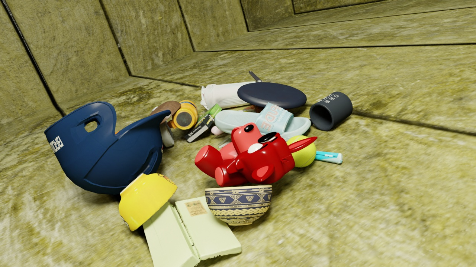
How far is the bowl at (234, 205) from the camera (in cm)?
57.0
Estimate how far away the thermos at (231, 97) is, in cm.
116.6
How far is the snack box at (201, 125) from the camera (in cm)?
103.5
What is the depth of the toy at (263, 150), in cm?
64.6
